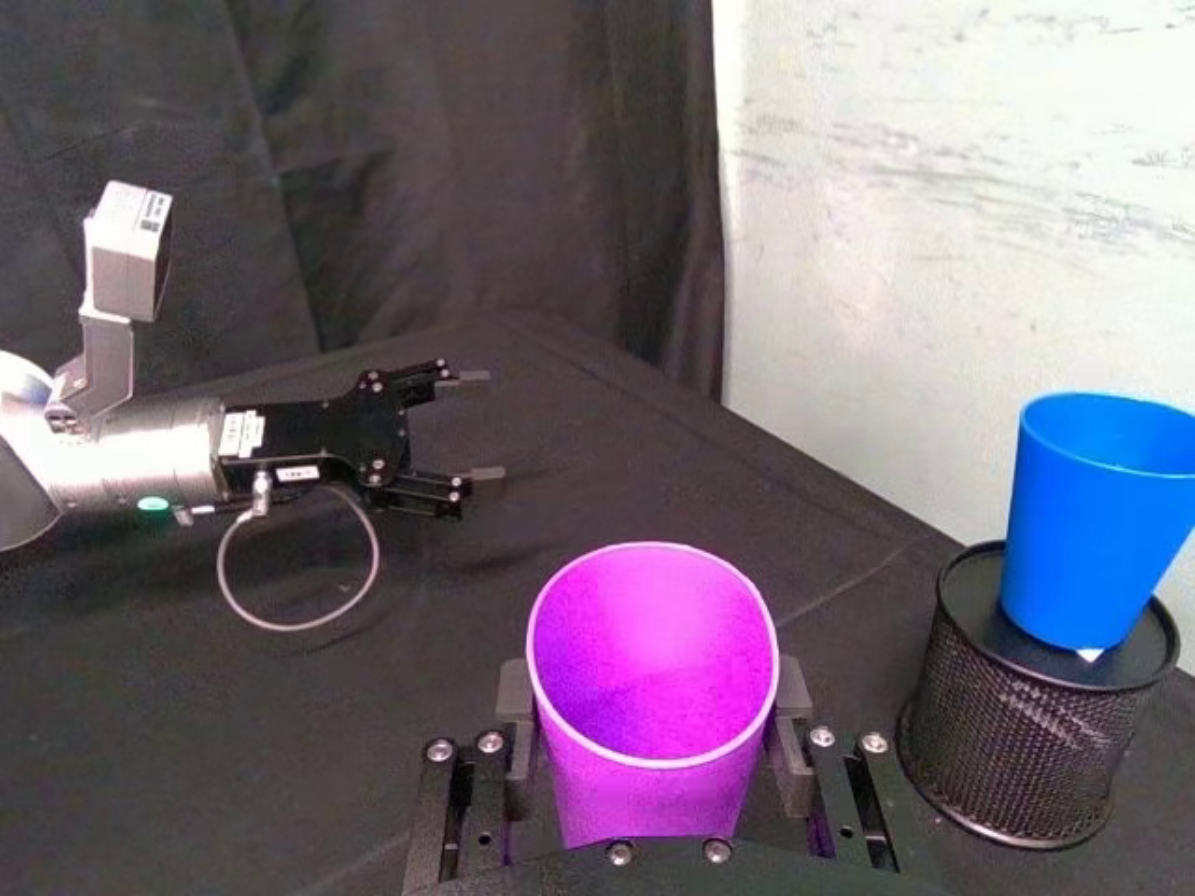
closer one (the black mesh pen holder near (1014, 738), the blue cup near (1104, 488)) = blue cup
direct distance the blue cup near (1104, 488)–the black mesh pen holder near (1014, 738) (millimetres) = 108
